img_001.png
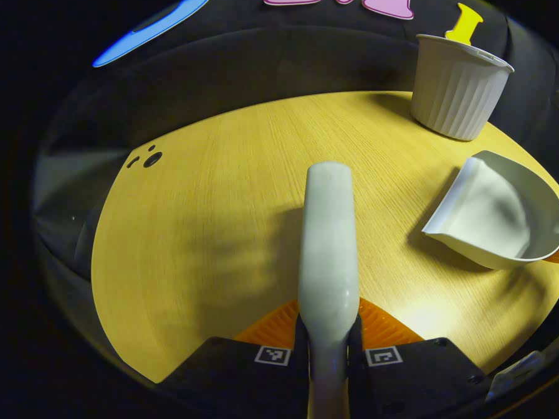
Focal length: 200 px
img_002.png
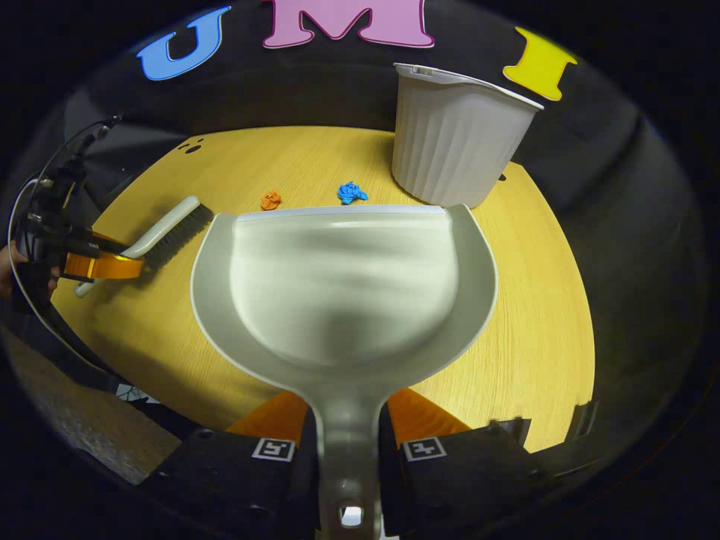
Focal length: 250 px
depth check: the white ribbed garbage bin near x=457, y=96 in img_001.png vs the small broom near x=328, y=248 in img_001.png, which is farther It's the white ribbed garbage bin.
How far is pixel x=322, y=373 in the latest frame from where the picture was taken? Around 137 millimetres.
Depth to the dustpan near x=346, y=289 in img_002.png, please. Close to 175 millimetres.
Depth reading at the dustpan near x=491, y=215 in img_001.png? Maybe 162 millimetres.
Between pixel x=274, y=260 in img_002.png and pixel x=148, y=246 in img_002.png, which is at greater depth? That would be pixel x=148, y=246 in img_002.png.
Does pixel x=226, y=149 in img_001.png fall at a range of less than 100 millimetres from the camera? Nope
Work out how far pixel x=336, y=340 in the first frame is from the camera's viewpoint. 84 millimetres.
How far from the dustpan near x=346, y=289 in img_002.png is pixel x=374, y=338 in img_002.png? I get 45 millimetres.
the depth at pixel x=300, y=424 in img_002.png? I'd estimate 85 millimetres.
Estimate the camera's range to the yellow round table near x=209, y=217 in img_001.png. I'd estimate 250 millimetres.
